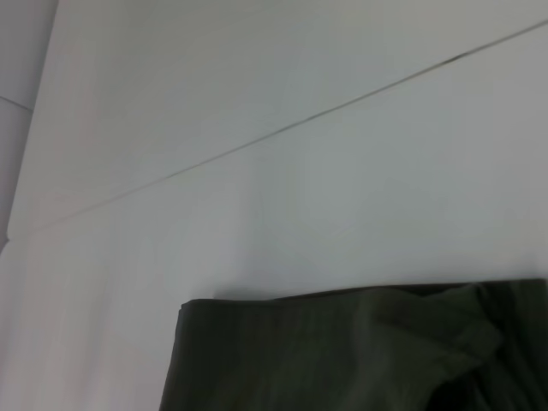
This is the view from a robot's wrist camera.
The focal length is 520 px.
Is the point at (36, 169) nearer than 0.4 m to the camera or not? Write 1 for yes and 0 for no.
0
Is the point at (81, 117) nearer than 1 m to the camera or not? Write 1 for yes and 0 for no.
1
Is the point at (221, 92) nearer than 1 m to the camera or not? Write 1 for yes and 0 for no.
1
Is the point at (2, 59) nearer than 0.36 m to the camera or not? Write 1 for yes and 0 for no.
0
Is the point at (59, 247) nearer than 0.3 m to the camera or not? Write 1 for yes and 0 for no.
0
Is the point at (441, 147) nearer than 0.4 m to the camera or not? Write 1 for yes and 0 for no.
1
